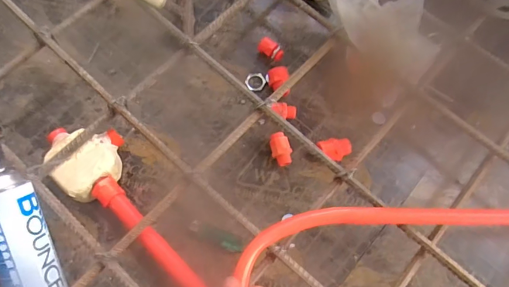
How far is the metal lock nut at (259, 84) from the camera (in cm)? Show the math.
Endpoints: (244, 82), (266, 82)
Actual span ≈ 3.6 cm
Span in pixels = 266 - 244 = 22 px
Focal length ≈ 380 px
Distance = focal length × actual span / span in pixels = 380 × 3.6 / 22 = 62.2 cm
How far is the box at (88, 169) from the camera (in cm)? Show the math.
Endpoints: (43, 160), (121, 160)
Actual span ≈ 11.3 cm
Span in pixels = 121 - 43 = 78 px
Distance = focal length × actual span / span in pixels = 380 × 11.3 / 78 = 55.1 cm
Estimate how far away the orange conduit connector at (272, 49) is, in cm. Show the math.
Endpoints: (259, 41), (282, 56)
Actual span ≈ 4.6 cm
Span in pixels = √((282 - 259)² + (56 - 41)²) = 27 px
Distance = focal length × actual span / span in pixels = 380 × 4.6 / 27 = 64.7 cm
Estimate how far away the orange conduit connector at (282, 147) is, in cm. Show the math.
Endpoints: (274, 133), (286, 165)
Actual span ≈ 5.3 cm
Span in pixels = √((286 - 274)² + (165 - 133)²) = 34 px
Distance = focal length × actual span / span in pixels = 380 × 5.3 / 34 = 59.2 cm
